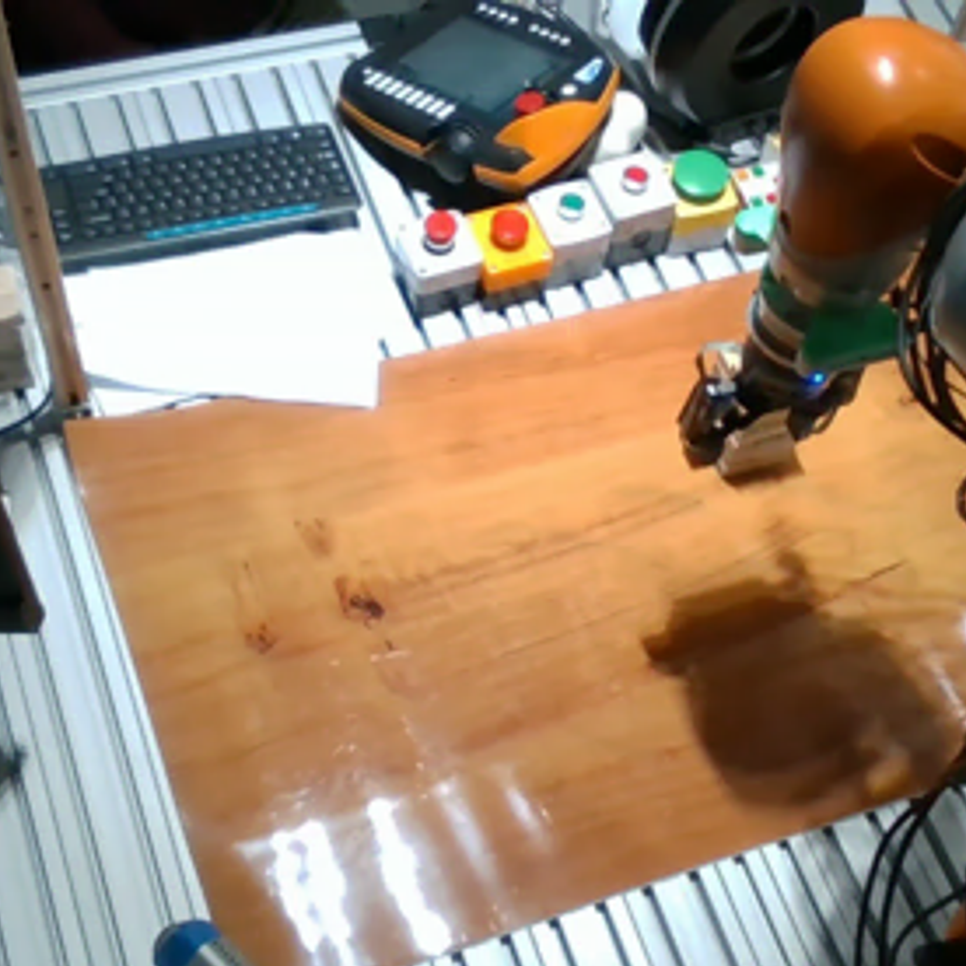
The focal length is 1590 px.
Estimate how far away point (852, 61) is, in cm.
95.2
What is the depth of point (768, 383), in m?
1.213
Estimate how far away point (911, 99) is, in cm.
94.2
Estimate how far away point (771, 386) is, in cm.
121.4
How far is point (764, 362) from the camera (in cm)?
120.0
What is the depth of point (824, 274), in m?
1.074
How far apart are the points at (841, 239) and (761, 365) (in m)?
0.182
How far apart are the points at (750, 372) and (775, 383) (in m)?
0.024
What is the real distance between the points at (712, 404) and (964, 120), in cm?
32.4
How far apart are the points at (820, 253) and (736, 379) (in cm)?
19.5
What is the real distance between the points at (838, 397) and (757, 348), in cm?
13.5
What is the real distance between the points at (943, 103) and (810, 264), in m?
0.153
